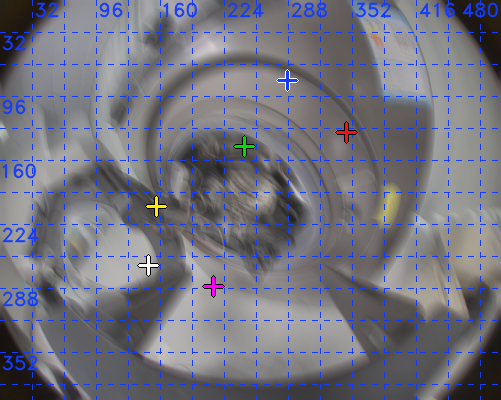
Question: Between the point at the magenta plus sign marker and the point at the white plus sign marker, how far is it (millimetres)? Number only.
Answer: 366

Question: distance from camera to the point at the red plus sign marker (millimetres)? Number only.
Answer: 110

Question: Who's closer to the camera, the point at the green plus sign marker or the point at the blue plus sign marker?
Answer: point at the blue plus sign marker

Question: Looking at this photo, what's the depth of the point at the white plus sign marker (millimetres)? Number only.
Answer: 312

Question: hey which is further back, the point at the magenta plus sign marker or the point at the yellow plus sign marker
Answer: point at the magenta plus sign marker

